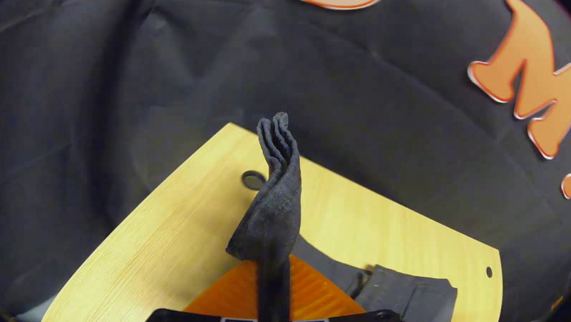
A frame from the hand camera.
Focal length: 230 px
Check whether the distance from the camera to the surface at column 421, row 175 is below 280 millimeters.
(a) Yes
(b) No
b
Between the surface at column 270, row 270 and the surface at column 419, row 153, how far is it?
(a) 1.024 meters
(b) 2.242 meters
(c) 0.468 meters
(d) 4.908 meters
c
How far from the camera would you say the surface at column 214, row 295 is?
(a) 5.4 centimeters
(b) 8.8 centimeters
b
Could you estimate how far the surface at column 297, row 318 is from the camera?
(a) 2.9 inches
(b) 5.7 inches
a
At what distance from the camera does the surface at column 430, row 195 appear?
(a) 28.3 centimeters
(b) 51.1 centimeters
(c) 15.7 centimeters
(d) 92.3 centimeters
b
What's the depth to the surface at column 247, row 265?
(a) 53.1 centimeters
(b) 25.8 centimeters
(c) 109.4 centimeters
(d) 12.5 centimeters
d
